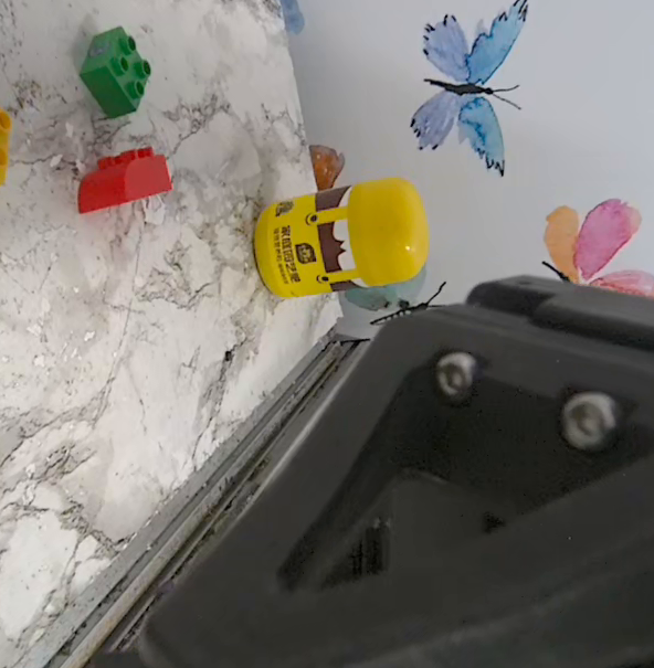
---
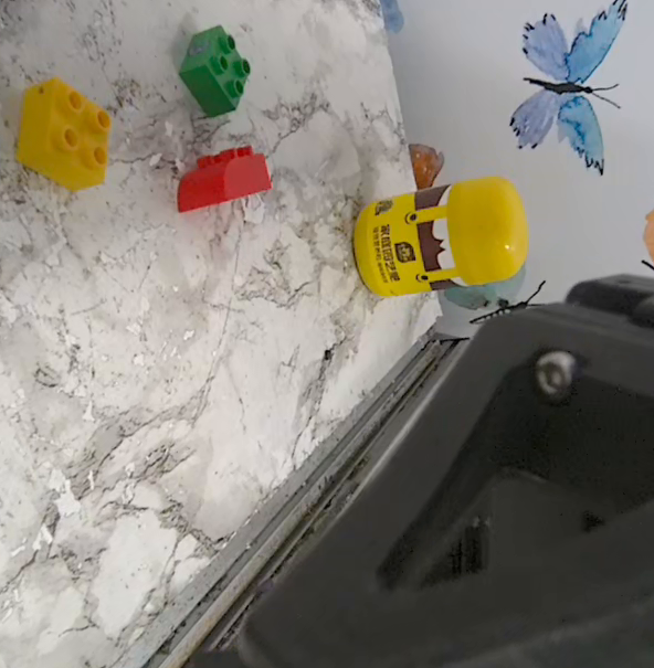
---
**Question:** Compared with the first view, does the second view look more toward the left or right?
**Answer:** left

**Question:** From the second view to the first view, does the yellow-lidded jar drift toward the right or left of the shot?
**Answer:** left

